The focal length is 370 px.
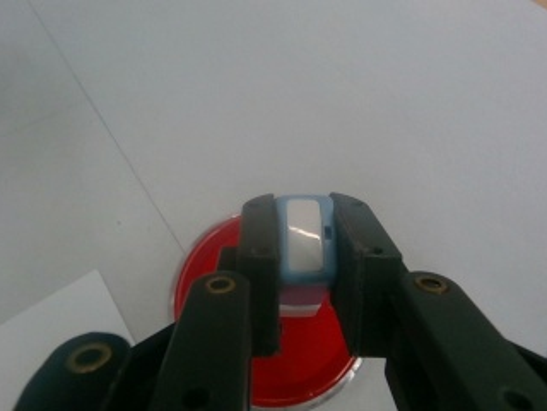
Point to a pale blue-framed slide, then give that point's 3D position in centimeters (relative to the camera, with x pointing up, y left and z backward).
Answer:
(303, 245), at (-1.0, -0.7, -9.0)

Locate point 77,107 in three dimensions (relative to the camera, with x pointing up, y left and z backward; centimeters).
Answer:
(5.5, 11.0, -20.6)

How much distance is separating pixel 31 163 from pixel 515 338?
238 millimetres

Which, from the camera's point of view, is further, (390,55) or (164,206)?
(390,55)

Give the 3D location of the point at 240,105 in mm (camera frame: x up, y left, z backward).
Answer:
(57, 19, -210)

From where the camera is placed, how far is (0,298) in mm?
154

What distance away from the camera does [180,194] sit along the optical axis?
182 mm

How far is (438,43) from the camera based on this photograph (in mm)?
241

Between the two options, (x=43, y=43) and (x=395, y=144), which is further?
(x=43, y=43)

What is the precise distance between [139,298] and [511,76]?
0.25 metres

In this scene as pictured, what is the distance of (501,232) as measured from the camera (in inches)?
6.95

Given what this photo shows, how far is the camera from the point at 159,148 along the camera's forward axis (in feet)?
0.64

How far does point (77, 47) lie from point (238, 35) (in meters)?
0.10

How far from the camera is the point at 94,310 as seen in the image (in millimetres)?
153

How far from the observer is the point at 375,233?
8.2 cm

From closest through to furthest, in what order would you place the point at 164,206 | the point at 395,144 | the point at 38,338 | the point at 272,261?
the point at 272,261 < the point at 38,338 < the point at 164,206 < the point at 395,144

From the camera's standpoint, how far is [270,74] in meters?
0.22

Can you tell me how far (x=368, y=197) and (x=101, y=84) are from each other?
164mm
